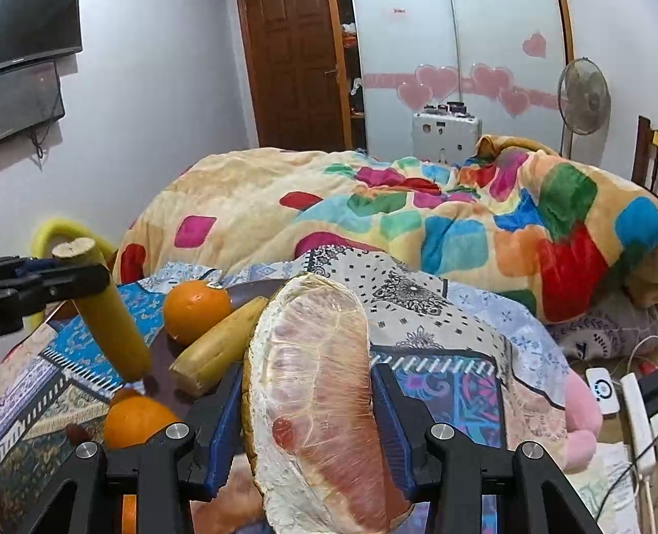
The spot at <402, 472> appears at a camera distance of 6.5 cm.
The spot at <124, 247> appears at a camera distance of 67.6 cm.
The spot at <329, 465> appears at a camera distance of 8.3 cm.
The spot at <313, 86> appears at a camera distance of 229.6 cm.
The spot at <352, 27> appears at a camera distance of 156.4 cm.
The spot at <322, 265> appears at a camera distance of 42.5 cm.
